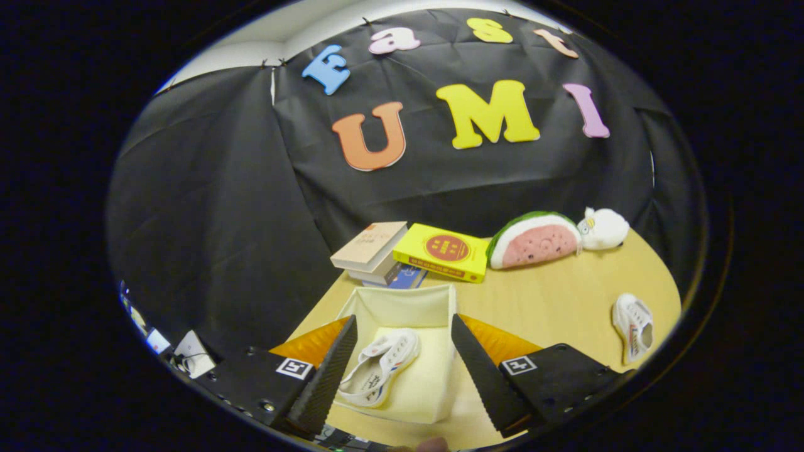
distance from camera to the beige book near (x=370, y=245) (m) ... 0.64
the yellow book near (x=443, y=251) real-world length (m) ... 0.26
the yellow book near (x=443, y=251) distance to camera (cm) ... 57
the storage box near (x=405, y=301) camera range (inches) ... 14
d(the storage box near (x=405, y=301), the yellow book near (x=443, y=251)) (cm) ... 26
